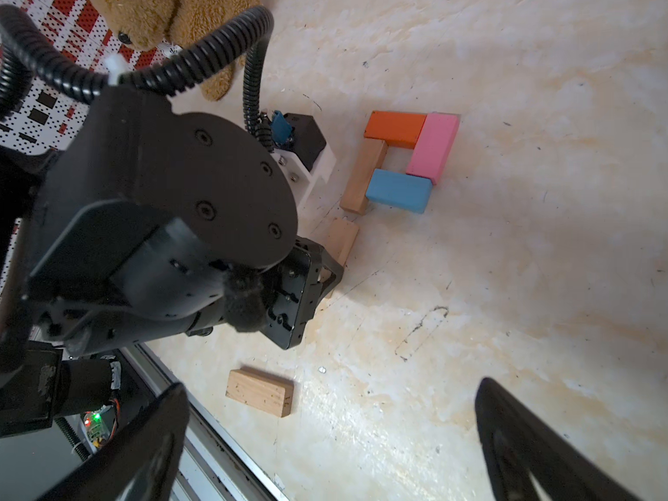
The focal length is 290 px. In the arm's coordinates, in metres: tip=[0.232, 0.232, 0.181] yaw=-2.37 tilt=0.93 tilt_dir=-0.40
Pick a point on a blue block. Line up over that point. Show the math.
Blue block: pixel (399, 190)
Where the gripper would land: (424, 377)
Error right in the image: about -0.002 m
Error up in the image: about 0.151 m
Image right, in the arm's axes = (cos(yaw), sin(yaw)) = (cos(-2.37), sin(-2.37)) = (-0.717, -0.697)
Image up, in the arm's axes = (-sin(yaw), cos(yaw)) = (0.697, -0.717)
Move = error right * image right + error up * image up = -0.002 * (-0.717, -0.697) + 0.151 * (0.697, -0.717) = (0.107, -0.107) m
Goal = tip + move = (0.232, 0.232) + (0.107, -0.107) = (0.339, 0.125) m
Length of the move = sqrt(0.107^2 + (-0.107)^2) = 0.151 m
Lined up before the move (within 0.02 m)? 0.151 >= 0.02, so no
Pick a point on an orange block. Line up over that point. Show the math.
Orange block: pixel (396, 128)
Where the gripper would land: (424, 377)
Error right in the image: about 0.000 m
Error up in the image: about 0.216 m
Image right, in the arm's axes = (cos(yaw), sin(yaw)) = (cos(-2.37), sin(-2.37)) = (-0.717, -0.697)
Image up, in the arm's axes = (-sin(yaw), cos(yaw)) = (0.697, -0.717)
Move = error right * image right + error up * image up = 0.000 * (-0.717, -0.697) + 0.216 * (0.697, -0.717) = (0.151, -0.155) m
Goal = tip + move = (0.232, 0.232) + (0.151, -0.155) = (0.383, 0.077) m
Length of the move = sqrt(0.151^2 + (-0.155)^2) = 0.216 m
Lined up before the move (within 0.02 m)? 0.216 >= 0.02, so no
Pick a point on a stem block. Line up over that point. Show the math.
Stem block: pixel (363, 176)
Where the gripper would land: (424, 377)
Error right in the image: about -0.039 m
Error up in the image: about 0.177 m
Image right, in the arm's axes = (cos(yaw), sin(yaw)) = (cos(-2.37), sin(-2.37)) = (-0.717, -0.697)
Image up, in the arm's axes = (-sin(yaw), cos(yaw)) = (0.697, -0.717)
Move = error right * image right + error up * image up = -0.039 * (-0.717, -0.697) + 0.177 * (0.697, -0.717) = (0.151, -0.100) m
Goal = tip + move = (0.232, 0.232) + (0.151, -0.100) = (0.383, 0.132) m
Length of the move = sqrt(0.151^2 + (-0.100)^2) = 0.181 m
Lined up before the move (within 0.02 m)? 0.181 >= 0.02, so no
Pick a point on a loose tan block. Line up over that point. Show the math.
Loose tan block: pixel (259, 385)
Where the gripper would land: (424, 377)
Error right in the image: about -0.159 m
Error up in the image: about -0.013 m
Image right, in the arm's axes = (cos(yaw), sin(yaw)) = (cos(-2.37), sin(-2.37)) = (-0.717, -0.697)
Image up, in the arm's axes = (-sin(yaw), cos(yaw)) = (0.697, -0.717)
Move = error right * image right + error up * image up = -0.159 * (-0.717, -0.697) + (-0.013) * (0.697, -0.717) = (0.105, 0.120) m
Goal = tip + move = (0.232, 0.232) + (0.105, 0.120) = (0.337, 0.352) m
Length of the move = sqrt(0.105^2 + 0.120^2) = 0.159 m
Lined up before the move (within 0.02 m)? 0.159 >= 0.02, so no
